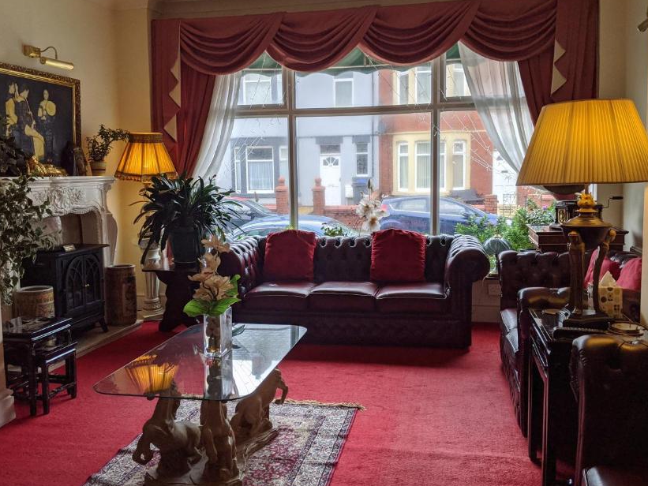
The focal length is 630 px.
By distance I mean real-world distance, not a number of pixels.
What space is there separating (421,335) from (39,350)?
2634 mm

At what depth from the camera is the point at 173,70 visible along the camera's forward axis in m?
5.87

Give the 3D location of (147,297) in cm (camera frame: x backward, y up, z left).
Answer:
(-599, -51, 166)

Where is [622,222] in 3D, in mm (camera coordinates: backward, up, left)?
(-5018, 160, -2363)

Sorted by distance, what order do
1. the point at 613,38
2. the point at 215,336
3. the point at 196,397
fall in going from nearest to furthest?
the point at 196,397 → the point at 215,336 → the point at 613,38

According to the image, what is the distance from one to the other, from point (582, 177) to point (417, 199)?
3.58 metres

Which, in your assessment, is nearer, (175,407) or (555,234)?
(175,407)

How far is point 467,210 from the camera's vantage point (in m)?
5.73

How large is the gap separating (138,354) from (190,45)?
112 inches

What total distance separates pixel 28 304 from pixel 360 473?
255cm

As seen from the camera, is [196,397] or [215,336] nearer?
[196,397]

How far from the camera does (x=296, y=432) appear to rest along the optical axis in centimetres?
333

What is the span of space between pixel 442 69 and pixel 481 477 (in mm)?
3819

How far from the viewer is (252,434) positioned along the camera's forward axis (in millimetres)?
3206

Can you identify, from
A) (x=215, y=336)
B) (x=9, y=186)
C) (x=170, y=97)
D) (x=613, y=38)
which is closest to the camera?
(x=215, y=336)

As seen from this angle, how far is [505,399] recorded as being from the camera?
3.79 meters

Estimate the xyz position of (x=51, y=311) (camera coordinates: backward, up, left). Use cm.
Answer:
(-428, -46, 183)

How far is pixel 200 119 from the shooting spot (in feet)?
19.4

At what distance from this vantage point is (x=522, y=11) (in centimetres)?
515

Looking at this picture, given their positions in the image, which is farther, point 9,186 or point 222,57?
point 222,57

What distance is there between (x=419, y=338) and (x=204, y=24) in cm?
343

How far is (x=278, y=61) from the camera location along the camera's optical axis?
5.68 meters

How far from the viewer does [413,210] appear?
19.2 ft
